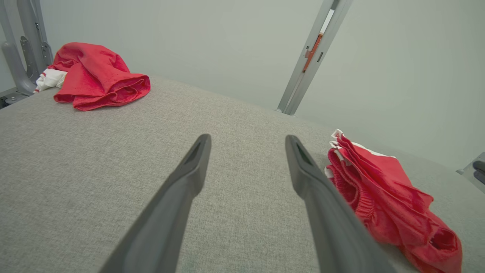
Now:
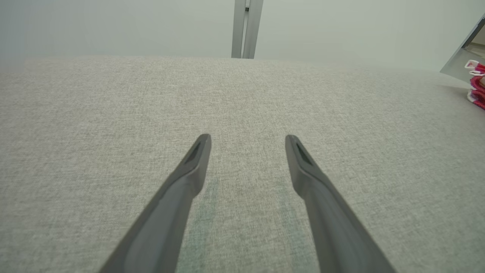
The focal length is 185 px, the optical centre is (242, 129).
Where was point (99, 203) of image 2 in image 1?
[221, 173]
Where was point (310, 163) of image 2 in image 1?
on the gripper
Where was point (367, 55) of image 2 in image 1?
[393, 136]
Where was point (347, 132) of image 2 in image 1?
hidden
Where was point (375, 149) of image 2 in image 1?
hidden
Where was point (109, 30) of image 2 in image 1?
[199, 67]
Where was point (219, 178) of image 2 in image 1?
[274, 181]
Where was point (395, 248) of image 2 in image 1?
hidden
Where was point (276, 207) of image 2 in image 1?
[299, 203]
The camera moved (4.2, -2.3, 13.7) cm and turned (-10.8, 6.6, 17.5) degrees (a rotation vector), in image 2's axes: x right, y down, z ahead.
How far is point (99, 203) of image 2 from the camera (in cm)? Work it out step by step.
In image 1: (221, 173)
Lens distortion: small
Corrected for the turn = (221, 173) rotated by (10.8, -6.6, -17.5) degrees = (209, 146)
Disparity in x = 209 - 99 = 110 px
Pixels from centre = 209 - 242 = -33 px
Depth = (focal length × move right - pixels from centre × move ahead) / disparity = (185 × 4.2 - (-33) × 13.7) / 110 = (777 - (-452.1)) / 110 = 1229.1 / 110 = 11.2 cm
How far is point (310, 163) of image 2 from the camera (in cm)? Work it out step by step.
In image 1: it moves with the camera, so can't triangulate
Depth ≈ 8.3 cm
